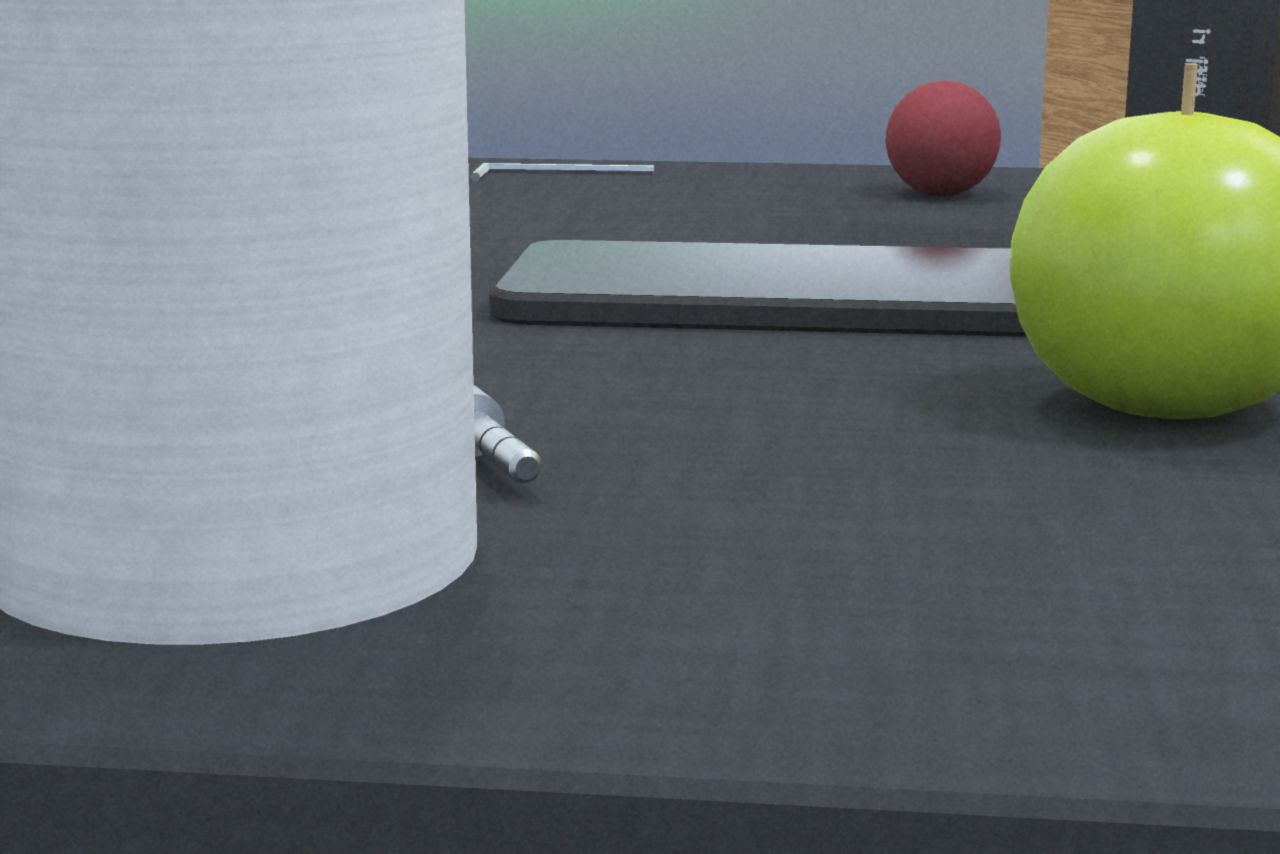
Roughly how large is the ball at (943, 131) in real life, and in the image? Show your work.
True size ≈ 3.9 cm
Edges: (943, 80), (943, 195)
Size in the image = 195 - 80 = 115 px
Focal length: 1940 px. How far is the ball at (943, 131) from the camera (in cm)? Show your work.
Distance from the camera = focal length * true size / size in the image = 1940 * 3.9 / 115 = 65.8 cm
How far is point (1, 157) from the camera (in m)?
0.274
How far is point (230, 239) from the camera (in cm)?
27.2
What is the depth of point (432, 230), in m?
0.293
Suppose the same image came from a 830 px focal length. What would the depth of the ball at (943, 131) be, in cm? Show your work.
Distance from the camera = focal length * true size / size in the image = 830 * 3.9 / 115 = 28.1 cm
